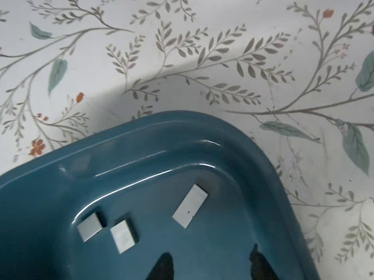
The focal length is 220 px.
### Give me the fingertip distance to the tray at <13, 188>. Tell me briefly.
From the end effector fingertips to the tray at <13, 188> it is 0.101 m.

